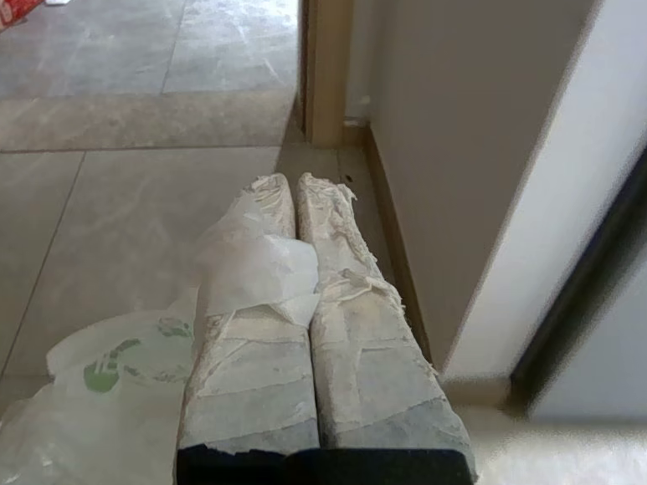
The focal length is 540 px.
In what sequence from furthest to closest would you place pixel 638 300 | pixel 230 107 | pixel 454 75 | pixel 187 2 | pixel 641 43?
1. pixel 187 2
2. pixel 230 107
3. pixel 454 75
4. pixel 638 300
5. pixel 641 43

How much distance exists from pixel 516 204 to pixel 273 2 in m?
1.54

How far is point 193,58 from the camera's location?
5.139 feet

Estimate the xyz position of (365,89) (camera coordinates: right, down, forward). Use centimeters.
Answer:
(8.8, -33.8, 121.2)

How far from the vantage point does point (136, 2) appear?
182.3 centimetres

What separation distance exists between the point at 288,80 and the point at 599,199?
1.06 metres

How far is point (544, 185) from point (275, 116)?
917 millimetres

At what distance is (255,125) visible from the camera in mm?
1346

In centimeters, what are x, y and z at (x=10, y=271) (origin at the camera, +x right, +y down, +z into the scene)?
(-61.9, 5.9, 99.4)

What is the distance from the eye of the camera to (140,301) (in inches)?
38.15

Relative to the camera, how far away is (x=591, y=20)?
44.8 cm

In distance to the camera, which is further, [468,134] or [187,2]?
[187,2]

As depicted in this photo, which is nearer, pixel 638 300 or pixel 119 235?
pixel 638 300

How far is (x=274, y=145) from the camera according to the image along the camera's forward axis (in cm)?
129.7

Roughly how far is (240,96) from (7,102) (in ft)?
2.15

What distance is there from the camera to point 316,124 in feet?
4.10

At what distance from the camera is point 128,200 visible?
3.752ft

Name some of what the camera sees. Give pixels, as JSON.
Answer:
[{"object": "trash bag", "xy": [100, 415]}]
